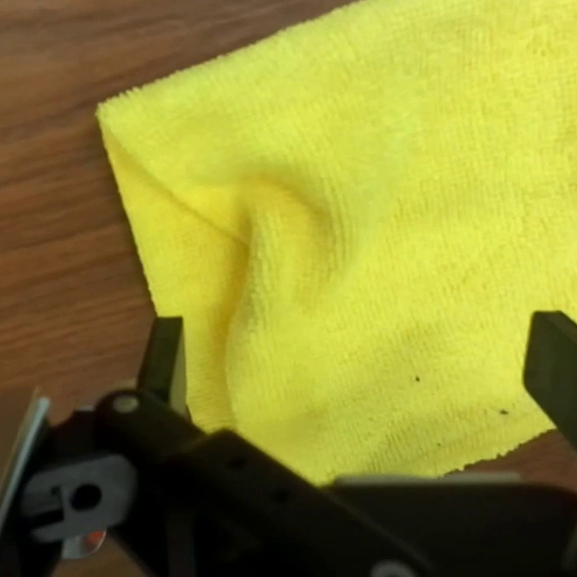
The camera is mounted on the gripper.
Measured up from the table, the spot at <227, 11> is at 0 millimetres.
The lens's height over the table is 186 millimetres.
